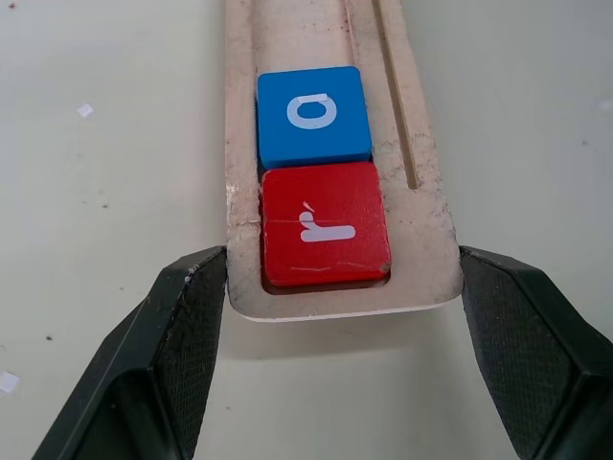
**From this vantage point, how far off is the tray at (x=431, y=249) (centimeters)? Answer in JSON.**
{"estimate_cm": 9.4}

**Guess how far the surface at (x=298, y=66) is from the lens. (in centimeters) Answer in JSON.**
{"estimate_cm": 11.6}

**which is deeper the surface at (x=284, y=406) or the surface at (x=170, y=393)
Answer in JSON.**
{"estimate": "surface at (x=284, y=406)"}

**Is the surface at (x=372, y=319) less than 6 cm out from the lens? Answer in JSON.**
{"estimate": false}

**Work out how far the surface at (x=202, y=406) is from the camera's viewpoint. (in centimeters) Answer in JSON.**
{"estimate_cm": 7.8}

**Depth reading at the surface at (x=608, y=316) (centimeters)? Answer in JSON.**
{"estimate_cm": 9.5}

